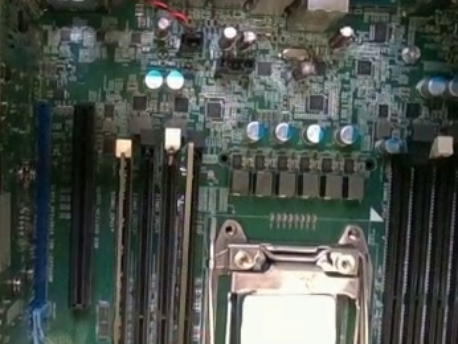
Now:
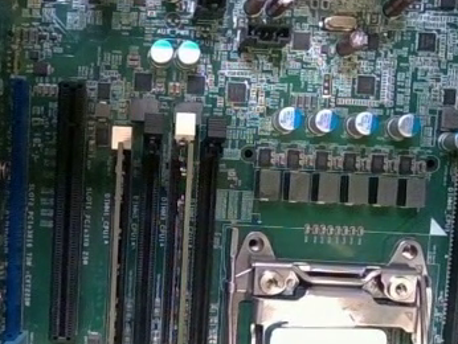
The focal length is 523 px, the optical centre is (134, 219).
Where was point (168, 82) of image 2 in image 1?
[160, 103]
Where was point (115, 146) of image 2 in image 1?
[119, 154]
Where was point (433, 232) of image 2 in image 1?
[372, 218]
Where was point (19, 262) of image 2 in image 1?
[44, 246]
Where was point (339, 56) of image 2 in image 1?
[295, 80]
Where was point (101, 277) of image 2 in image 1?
[109, 257]
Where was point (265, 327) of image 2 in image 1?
[239, 295]
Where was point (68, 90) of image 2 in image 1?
[81, 111]
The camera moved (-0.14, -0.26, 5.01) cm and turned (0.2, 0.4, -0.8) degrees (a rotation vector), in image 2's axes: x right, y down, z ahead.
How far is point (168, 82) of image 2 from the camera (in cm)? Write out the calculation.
Match in image 1: (160, 103)
Lens distortion: small
Without the rotation = (160, 103) rotated by (-0.2, -0.4, 0.8) degrees = (158, 105)
Parallax in y = 105 − 82 = 23 px
Pixels from centre = 105 − 219 = -114 px
Depth = (focal length × move down − pixels from centre × move ahead) / parallax = (523 × (-0.26) − (-114) × 5.01) / 23 = (-135.98 − (-571.14)) / 23 = 435.16 / 23 = 18.9 cm
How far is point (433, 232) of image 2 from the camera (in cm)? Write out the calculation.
Match in image 1: (372, 218)
Lens distortion: small
Without the rotation = (372, 218) rotated by (-0.2, -0.4, 0.8) degrees = (368, 223)
Parallax in x = 368 − 433 = -65 px
Pixels from centre = 368 − 134 = 234 px
Depth = (focal length × move right − pixels from centre × move ahead) / parallax = (523 × (-0.14) − 234 × 5.01) / (-65) = (-73.22 − 1172.34) / (-65) = -1245.56 / (-65) = 19.2 cm
